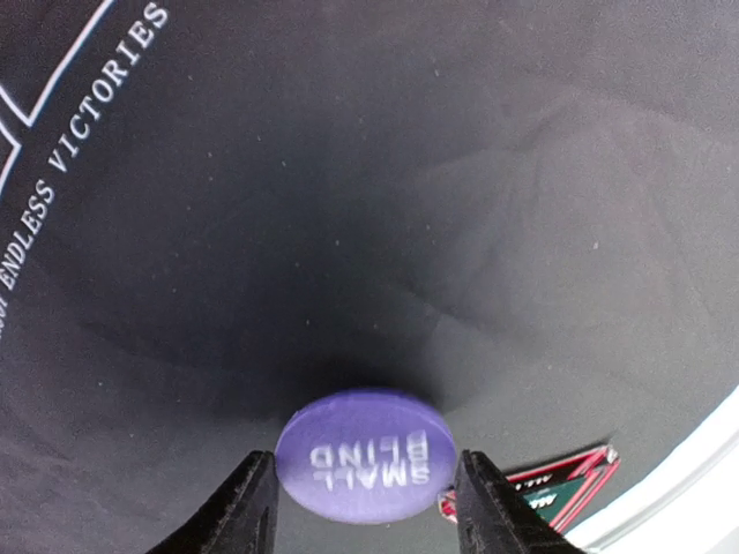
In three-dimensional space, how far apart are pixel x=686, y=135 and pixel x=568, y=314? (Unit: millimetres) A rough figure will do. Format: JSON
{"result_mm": 65}
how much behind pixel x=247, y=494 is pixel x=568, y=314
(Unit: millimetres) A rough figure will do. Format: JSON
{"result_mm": 25}
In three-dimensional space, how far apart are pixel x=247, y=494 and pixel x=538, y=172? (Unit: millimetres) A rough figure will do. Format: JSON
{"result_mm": 100}
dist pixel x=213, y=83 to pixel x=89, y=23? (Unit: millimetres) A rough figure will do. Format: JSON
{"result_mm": 42}
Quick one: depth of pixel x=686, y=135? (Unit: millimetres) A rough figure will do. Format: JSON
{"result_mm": 83}
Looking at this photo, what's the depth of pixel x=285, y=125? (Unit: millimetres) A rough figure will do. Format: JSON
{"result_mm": 81}
